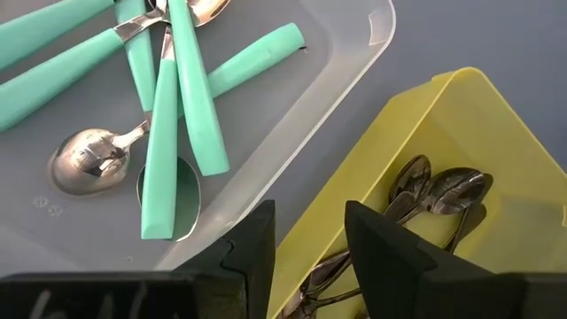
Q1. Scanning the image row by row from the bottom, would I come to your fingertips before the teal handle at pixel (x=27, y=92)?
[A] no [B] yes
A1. B

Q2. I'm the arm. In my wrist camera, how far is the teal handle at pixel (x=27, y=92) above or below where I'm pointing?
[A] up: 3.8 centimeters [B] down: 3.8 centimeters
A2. A

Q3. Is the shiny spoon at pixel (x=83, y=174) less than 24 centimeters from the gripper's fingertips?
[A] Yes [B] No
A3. A

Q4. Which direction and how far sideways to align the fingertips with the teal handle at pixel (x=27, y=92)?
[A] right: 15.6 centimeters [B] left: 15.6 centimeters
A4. B

